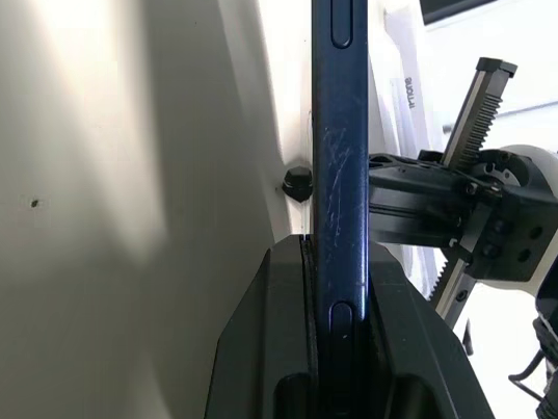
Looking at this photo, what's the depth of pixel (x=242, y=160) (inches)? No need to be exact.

~5 in.

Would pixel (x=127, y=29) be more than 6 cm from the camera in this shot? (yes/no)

Yes.

